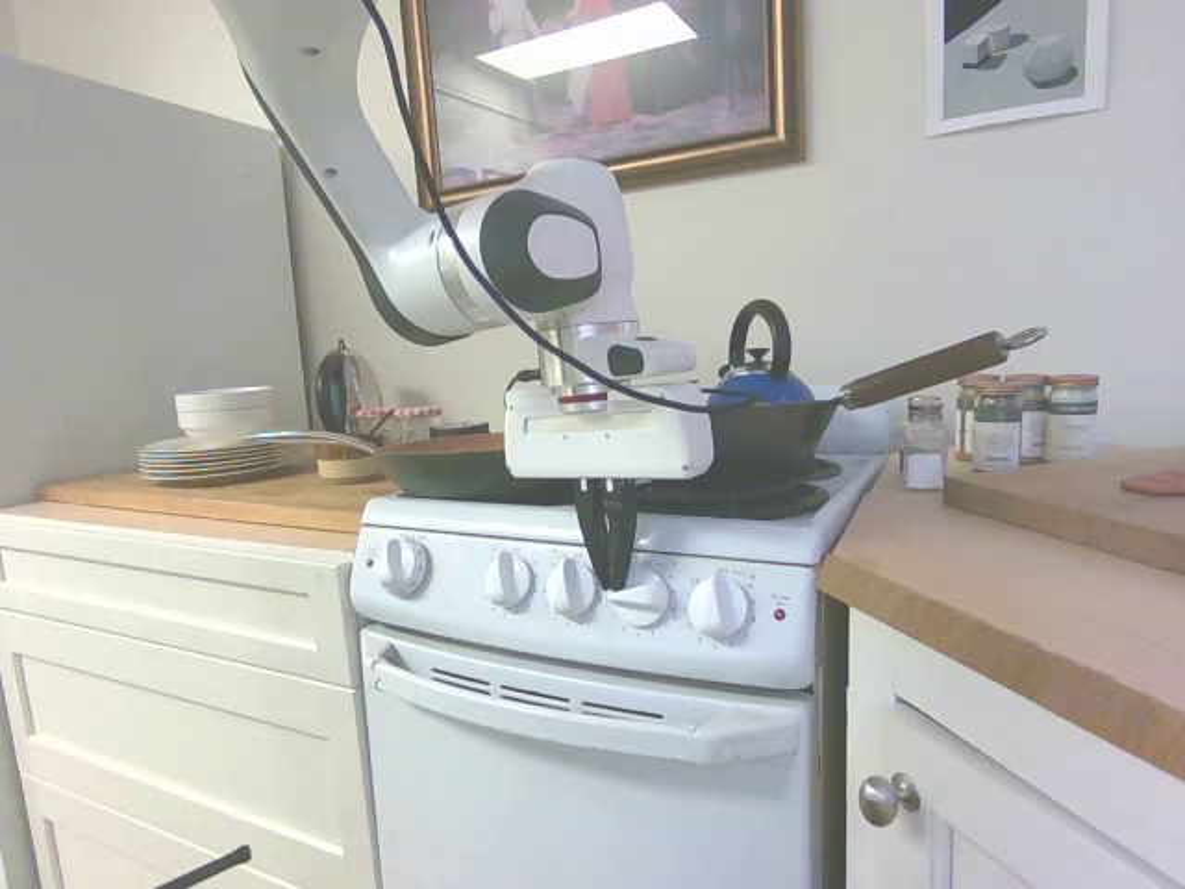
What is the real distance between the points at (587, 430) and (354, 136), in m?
0.279
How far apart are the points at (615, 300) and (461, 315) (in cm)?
12.3
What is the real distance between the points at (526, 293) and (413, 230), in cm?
11.5
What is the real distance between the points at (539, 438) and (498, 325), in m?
0.131
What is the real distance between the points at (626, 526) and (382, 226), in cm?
30.6
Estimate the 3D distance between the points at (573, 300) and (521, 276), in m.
0.054
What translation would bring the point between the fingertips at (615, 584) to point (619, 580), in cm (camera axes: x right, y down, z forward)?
0.3, -0.5, -1.1
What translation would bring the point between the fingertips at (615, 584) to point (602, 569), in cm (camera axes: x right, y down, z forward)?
-1.1, -1.4, -0.8
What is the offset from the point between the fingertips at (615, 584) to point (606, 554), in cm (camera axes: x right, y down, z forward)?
-0.8, -2.7, -1.3
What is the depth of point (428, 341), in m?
0.592
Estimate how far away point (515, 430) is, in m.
0.656
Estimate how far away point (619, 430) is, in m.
0.583
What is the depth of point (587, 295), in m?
0.543
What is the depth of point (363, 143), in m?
0.529
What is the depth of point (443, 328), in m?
0.560
